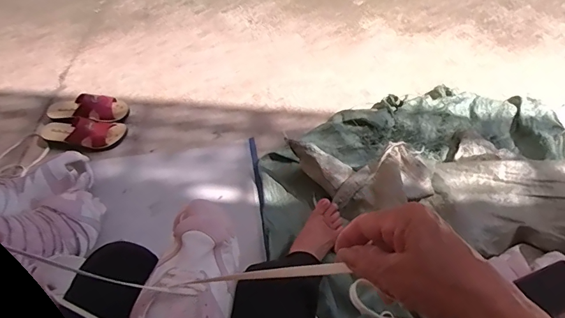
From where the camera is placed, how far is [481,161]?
1.009 m

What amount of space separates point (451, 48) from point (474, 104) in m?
0.280

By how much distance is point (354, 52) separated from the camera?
1340mm

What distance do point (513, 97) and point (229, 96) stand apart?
2.816ft

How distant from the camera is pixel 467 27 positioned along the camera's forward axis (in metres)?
1.441

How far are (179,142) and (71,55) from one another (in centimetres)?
49.5

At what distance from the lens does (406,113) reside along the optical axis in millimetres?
1151

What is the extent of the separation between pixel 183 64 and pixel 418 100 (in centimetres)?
73.6

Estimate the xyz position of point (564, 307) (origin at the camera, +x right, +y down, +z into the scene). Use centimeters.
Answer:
(53.0, 27.9, 74.6)

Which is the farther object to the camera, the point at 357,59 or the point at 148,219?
the point at 357,59

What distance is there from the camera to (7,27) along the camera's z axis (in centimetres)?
130.7

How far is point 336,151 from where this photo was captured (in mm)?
1094

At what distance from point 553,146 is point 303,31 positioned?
84.1 cm

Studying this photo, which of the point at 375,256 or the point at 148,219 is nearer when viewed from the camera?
the point at 375,256

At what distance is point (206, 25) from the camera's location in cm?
136.2

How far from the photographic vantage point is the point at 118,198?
989 mm

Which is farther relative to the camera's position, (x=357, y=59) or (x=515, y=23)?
(x=515, y=23)

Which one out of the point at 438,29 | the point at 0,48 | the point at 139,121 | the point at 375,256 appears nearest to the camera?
the point at 375,256

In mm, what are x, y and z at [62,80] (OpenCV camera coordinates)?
(-667, -238, 1200)

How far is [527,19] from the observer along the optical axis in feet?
4.860

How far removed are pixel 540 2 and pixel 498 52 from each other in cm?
37.8

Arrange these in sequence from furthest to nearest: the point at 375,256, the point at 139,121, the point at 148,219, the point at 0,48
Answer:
the point at 0,48 → the point at 139,121 → the point at 148,219 → the point at 375,256

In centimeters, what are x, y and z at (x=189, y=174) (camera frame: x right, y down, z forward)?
(-24.7, 4.1, 104.7)
